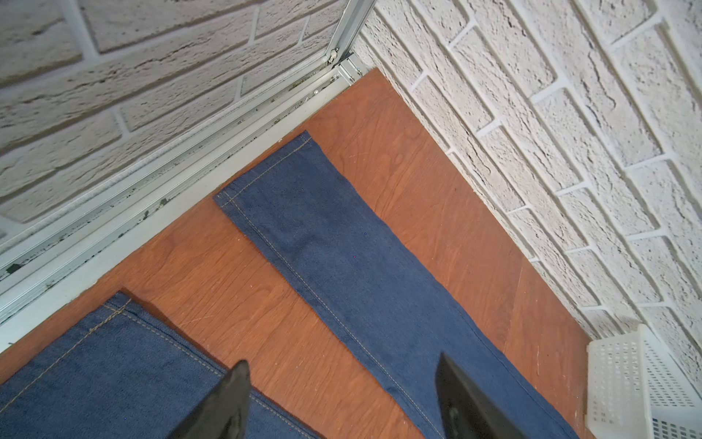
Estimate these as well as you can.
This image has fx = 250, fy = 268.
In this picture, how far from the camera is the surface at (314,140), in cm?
Depth: 37.2 centimeters.
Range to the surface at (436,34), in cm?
The depth is 40.8 centimeters.
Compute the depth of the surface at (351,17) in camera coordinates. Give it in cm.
Its depth is about 43.2 centimeters.
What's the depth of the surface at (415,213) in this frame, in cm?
Maybe 43.4 centimeters.
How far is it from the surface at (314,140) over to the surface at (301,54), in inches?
About 6.5 inches, straight-line.
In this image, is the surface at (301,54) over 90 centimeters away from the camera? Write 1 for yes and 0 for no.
0
